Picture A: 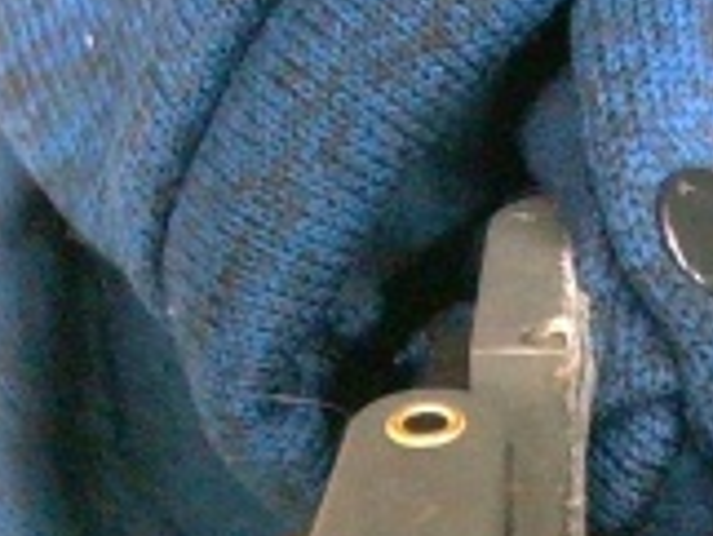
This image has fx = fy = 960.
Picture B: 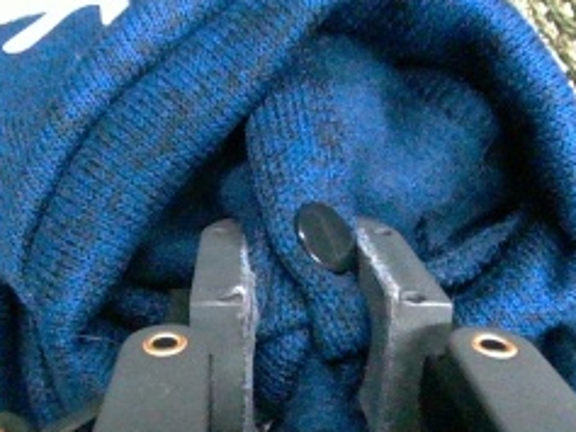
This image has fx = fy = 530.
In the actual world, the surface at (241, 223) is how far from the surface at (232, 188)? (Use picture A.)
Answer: 0.3cm
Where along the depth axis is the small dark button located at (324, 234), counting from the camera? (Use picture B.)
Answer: 8.8cm
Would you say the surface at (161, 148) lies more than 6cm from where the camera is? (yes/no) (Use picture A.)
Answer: yes
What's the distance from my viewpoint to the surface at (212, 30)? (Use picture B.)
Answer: 8.4cm
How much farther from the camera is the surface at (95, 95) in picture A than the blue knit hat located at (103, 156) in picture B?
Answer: 2.4cm
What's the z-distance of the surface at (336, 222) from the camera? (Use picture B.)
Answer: 8.9cm
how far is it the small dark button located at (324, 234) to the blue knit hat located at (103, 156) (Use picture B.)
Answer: 3.8cm
